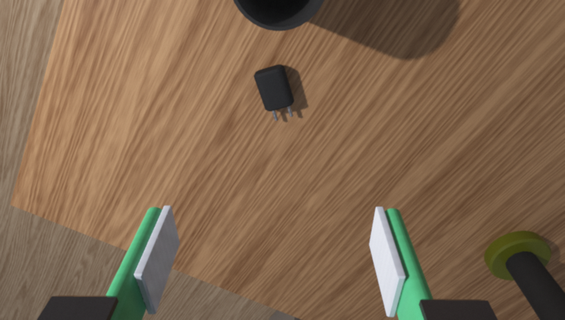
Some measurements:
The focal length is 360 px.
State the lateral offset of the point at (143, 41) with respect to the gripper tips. 15.8 cm to the left
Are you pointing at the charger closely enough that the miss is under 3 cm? nope
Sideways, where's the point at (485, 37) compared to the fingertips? 22.1 cm to the right
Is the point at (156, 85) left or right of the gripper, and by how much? 15.2 cm to the left
